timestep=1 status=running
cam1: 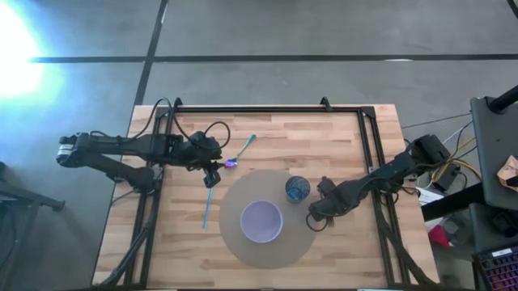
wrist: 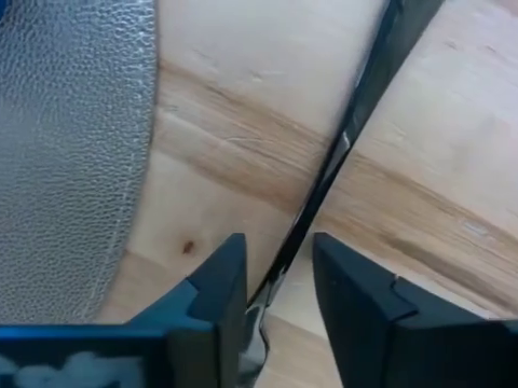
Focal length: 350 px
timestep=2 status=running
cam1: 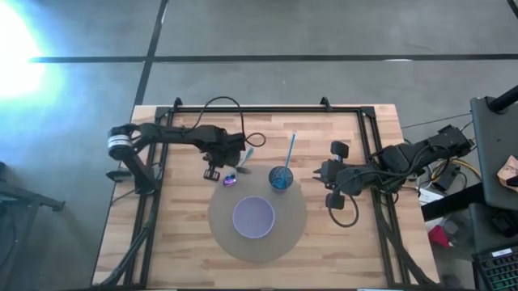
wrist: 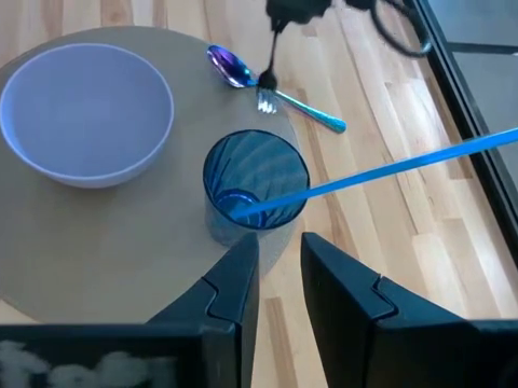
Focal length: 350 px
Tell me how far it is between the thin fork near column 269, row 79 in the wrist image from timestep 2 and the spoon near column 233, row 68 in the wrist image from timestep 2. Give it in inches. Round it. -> Approx. 2 inches.
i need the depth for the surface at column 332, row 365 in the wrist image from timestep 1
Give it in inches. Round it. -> Approx. 5 inches.
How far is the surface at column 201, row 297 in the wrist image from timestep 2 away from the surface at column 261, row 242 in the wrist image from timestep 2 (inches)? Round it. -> Approx. 13 inches.
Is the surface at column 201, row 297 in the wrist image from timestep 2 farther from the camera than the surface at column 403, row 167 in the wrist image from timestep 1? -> No.
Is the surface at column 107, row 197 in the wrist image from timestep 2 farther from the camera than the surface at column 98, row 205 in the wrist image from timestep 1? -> Yes.
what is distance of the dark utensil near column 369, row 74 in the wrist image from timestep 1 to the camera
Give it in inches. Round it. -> Approx. 4 inches.
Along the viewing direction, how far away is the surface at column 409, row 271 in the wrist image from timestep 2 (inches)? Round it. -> Approx. 16 inches.
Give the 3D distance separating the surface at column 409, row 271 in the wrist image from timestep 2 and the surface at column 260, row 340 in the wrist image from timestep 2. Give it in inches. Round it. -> Approx. 8 inches.
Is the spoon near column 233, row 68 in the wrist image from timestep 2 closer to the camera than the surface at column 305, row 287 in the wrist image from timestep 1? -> No.
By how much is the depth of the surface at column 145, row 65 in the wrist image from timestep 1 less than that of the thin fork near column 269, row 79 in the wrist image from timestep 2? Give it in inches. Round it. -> 15 inches.
